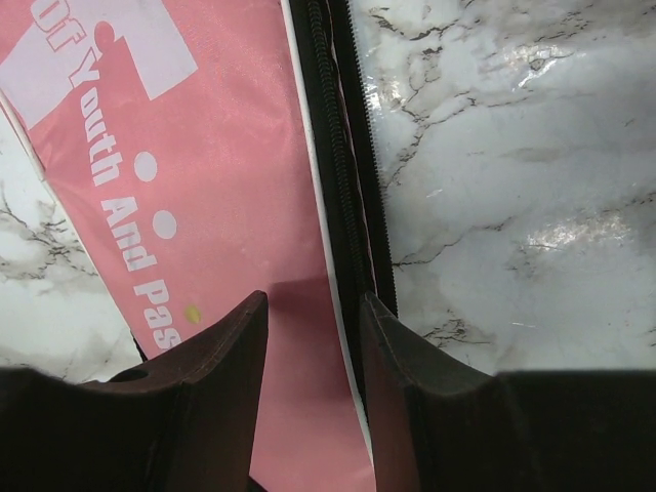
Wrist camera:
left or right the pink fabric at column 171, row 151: left
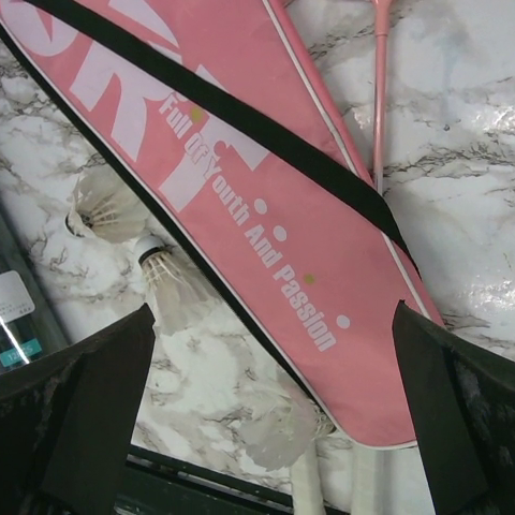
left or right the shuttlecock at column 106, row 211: left
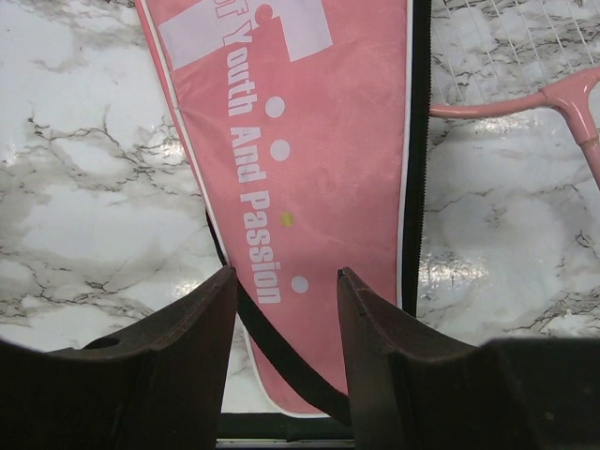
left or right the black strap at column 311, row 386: right
